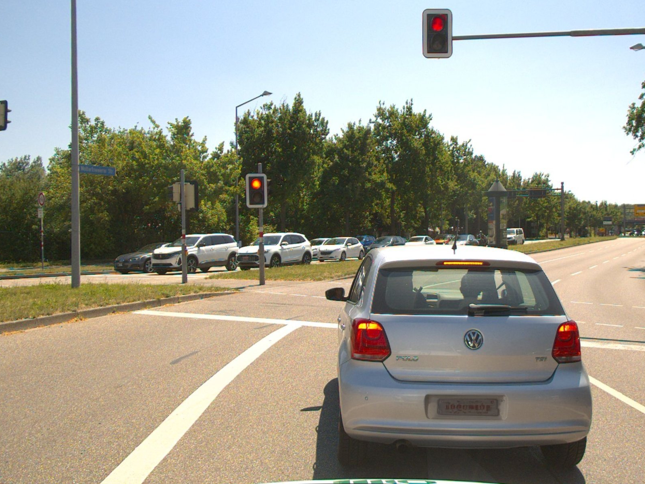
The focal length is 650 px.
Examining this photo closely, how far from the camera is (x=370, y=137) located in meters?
67.0

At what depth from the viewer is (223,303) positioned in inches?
584

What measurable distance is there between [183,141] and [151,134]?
562cm

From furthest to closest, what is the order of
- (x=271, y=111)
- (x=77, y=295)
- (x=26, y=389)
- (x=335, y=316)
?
(x=271, y=111) > (x=77, y=295) > (x=335, y=316) > (x=26, y=389)

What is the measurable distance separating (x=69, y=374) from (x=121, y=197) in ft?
116

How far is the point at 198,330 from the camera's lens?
422 inches

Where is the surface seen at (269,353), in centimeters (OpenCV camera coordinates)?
(-70, 140, 867)

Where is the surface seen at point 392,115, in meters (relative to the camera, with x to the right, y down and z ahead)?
(6.61, -11.43, 61.62)

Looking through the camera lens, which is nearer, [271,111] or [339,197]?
[271,111]

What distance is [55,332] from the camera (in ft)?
34.8

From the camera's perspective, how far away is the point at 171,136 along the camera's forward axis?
38212 millimetres

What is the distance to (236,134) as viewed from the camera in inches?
1667

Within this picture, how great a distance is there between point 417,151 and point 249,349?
51473mm

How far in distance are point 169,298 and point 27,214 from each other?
26.1 meters

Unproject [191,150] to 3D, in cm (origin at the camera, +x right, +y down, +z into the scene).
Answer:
(-734, -491, 3690)

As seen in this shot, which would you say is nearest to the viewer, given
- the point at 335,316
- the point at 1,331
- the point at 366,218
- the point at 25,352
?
the point at 25,352

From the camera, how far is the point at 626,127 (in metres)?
36.3

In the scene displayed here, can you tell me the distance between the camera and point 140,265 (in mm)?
30034

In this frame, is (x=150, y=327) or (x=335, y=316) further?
(x=335, y=316)

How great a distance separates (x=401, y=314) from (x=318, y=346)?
5429 mm

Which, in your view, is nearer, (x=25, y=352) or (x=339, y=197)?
(x=25, y=352)

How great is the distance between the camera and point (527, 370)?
12.7ft

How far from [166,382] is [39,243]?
34.6 meters
